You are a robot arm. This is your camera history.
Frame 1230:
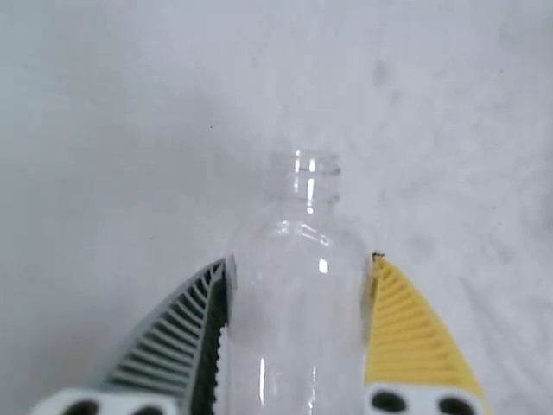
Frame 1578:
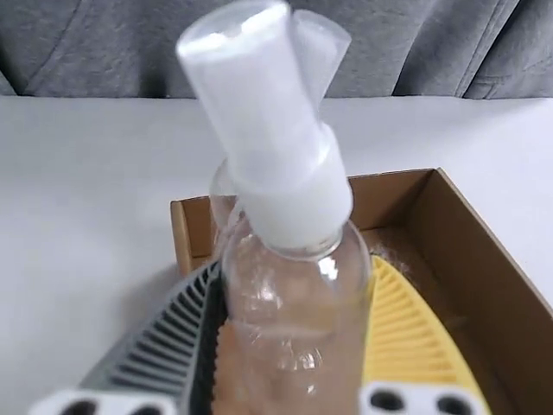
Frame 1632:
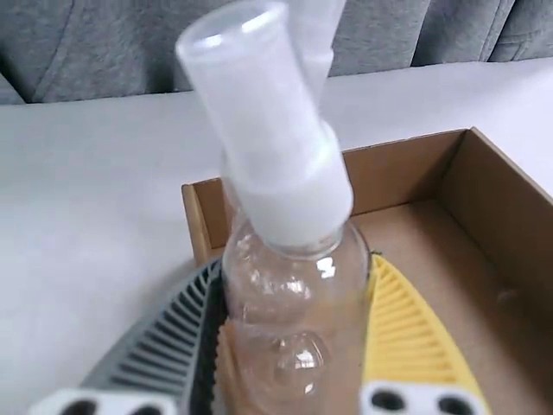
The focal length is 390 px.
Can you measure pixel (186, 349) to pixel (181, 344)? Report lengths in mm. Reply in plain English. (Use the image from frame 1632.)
The Euclidean distance from pixel (186, 349) to pixel (181, 344) measures 2mm.

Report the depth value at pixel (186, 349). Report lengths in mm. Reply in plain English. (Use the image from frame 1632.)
Seen from the camera, pixel (186, 349) lies at a depth of 91mm.

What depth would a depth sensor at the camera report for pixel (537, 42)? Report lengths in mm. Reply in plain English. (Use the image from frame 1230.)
Pixel (537, 42) has a depth from the camera of 174mm.

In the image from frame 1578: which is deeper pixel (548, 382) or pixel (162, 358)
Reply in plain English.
When pixel (548, 382) and pixel (162, 358) are compared by camera distance, the farther is pixel (548, 382).

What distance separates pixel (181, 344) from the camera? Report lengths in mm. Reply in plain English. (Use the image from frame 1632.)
The depth of pixel (181, 344) is 92mm.

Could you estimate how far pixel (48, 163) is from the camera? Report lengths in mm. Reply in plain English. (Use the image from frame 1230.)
Looking through the camera, pixel (48, 163) is about 188mm away.

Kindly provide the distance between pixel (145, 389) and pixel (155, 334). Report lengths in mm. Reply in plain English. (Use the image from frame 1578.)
The distance separating pixel (145, 389) and pixel (155, 334) is roughly 15mm.

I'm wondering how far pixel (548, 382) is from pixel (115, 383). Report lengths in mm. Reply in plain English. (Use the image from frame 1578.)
Pixel (115, 383) and pixel (548, 382) are 230mm apart.

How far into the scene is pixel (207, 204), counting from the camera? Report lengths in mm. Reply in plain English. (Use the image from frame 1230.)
The distance from the camera to pixel (207, 204) is 188mm.

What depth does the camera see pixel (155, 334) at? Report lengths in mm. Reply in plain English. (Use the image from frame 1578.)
The estimated depth of pixel (155, 334) from the camera is 93mm.

